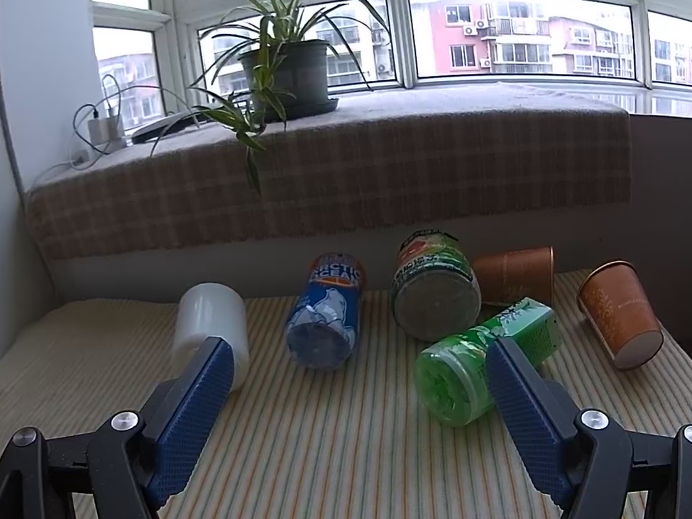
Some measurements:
| the blue bottle span across | 5.9 cm. |
| depth reading for the striped cloth | 23.0 cm. |
| 3D dist the blue bottle located at column 327, row 320 to the striped cloth located at column 342, row 480 | 13.0 cm. |
